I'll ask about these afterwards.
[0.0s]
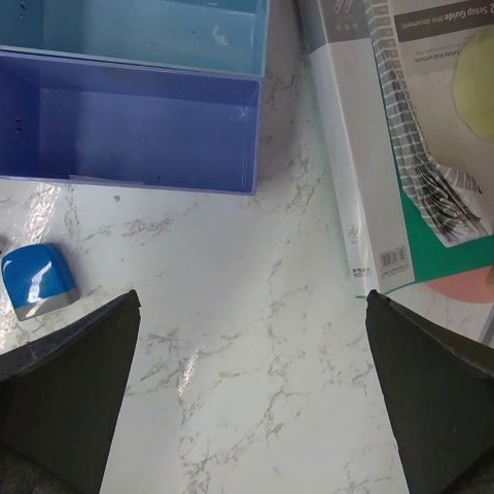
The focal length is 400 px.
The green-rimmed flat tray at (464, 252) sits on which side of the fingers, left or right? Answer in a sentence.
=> For alignment with the green-rimmed flat tray at (464, 252), the direction of travel is right.
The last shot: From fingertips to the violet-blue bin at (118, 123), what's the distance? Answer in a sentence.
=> The straight-line distance between the gripper tips and the violet-blue bin at (118, 123) is 22.5 cm.
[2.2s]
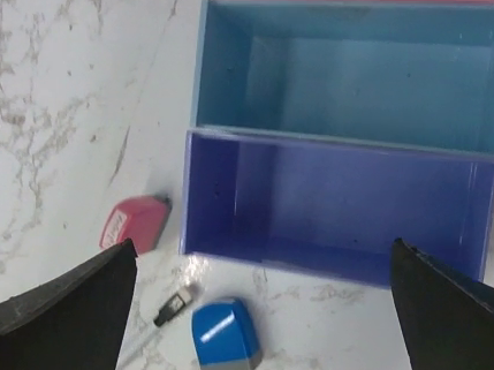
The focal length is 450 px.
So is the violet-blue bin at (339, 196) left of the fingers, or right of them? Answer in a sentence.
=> From the hand's current position, the violet-blue bin at (339, 196) is to the right.
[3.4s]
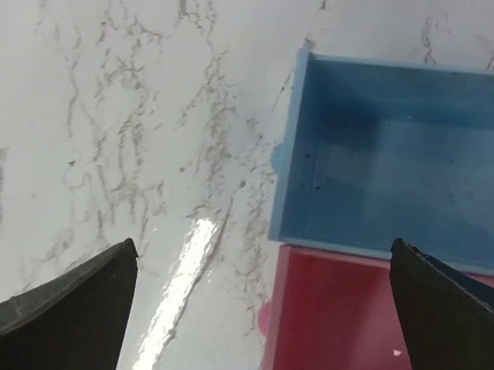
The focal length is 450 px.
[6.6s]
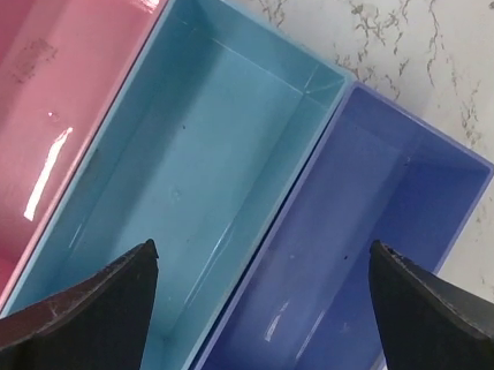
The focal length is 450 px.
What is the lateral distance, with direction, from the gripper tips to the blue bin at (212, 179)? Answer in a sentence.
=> For the fingers to line up with the blue bin at (212, 179), the hand should shift 2.7 cm left.
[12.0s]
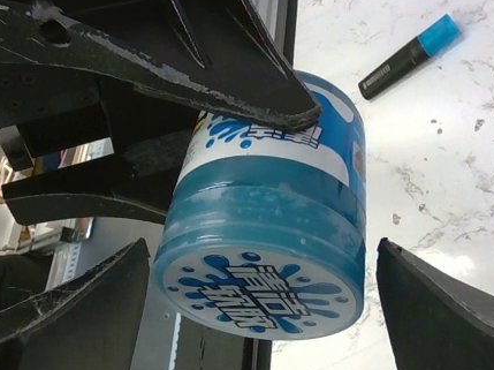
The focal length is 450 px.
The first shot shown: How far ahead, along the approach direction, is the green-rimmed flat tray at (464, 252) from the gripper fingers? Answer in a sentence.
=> Projected onto the approach axis, the distance from the fingertips to the green-rimmed flat tray at (464, 252) comes to 12.5 cm.
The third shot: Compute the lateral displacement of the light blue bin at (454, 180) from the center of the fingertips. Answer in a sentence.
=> The off-center distance of the light blue bin at (454, 180) from the gripper centerline is 9.8 cm right.
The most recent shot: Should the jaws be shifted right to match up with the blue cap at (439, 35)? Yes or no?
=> Yes.
